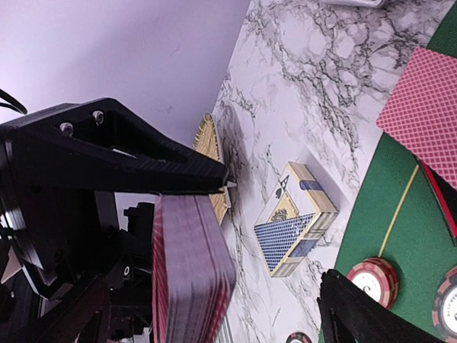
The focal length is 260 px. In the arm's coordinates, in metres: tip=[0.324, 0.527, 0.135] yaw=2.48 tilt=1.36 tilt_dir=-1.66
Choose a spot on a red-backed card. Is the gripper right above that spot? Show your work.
Red-backed card: at (421, 114)
Spot straight below the gripper: (379, 272)
Offset right in the picture ≈ 0.059 m
Offset up in the picture ≈ 0.077 m
Picture right, in the arm's axes = (cos(yaw), sin(yaw)) = (cos(2.48), sin(2.48)) = (-0.789, 0.614)
Picture up, in the arm's axes = (-sin(yaw), cos(yaw)) = (-0.614, -0.789)
Move = offset right × picture right + offset up × picture up = 0.059 × (-0.789, 0.614) + 0.077 × (-0.614, -0.789) = (-0.094, -0.025) m
New position = tip + move = (0.324, 0.527) + (-0.094, -0.025) = (0.230, 0.502) m
Length of the move = √((-0.094)² + (-0.025)²) = 0.097 m
Lined up (within 0.02 m)? 0.097 ≥ 0.02, so no
